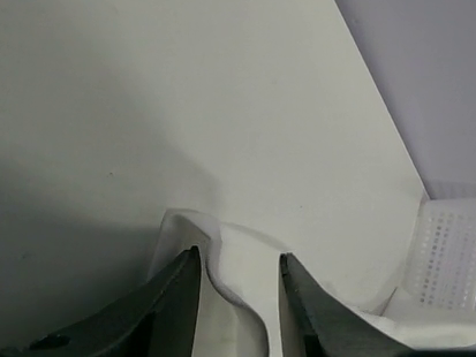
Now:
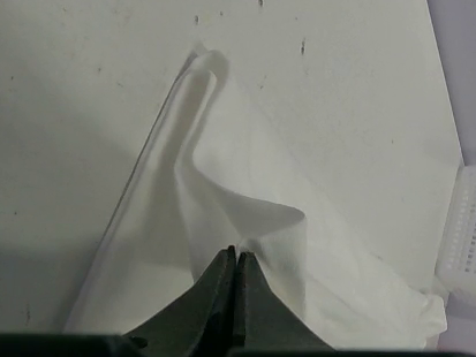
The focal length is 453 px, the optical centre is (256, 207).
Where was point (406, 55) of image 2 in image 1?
[361, 180]
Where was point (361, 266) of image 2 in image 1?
out of view
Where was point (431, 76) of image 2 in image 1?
[391, 162]
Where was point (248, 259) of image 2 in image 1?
on the gripper
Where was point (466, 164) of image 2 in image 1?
[428, 192]
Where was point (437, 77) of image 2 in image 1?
[398, 154]
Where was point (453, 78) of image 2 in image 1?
[416, 144]
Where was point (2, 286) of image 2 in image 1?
out of view
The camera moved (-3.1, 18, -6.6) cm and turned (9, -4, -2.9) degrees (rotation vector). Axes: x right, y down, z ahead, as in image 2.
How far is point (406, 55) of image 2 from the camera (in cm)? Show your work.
Match in image 1: (361, 180)
Lens distortion: small
Corrected for the turn = (361, 180) rotated by (-9, 4, 2.9) degrees = (395, 258)
Disparity in y = 258 − 55 = 203 px
Pixels from centre = 258 − 207 = 51 px
Depth = (focal length × move down − pixels from centre × move ahead) / disparity = (453 × 18 − 51 × (-6.6)) / 203 = (8154 − (-336.6)) / 203 = 8490.6 / 203 = 41.8 cm
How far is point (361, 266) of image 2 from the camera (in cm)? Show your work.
Match in image 1: out of view, so can't triangulate
Estimated depth ≈ 39.2 cm
